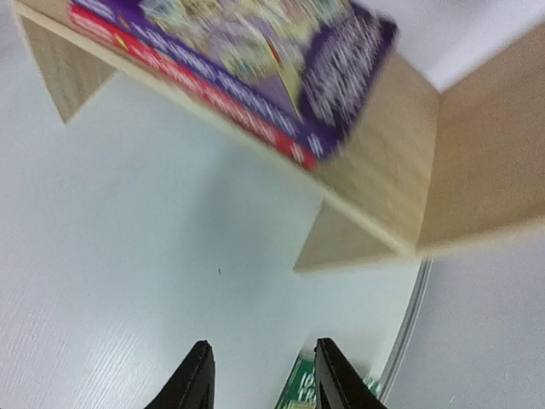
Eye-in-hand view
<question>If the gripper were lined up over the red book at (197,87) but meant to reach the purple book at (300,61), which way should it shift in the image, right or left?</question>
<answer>right</answer>
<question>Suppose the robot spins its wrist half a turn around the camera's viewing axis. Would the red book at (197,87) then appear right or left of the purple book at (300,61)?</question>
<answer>right</answer>
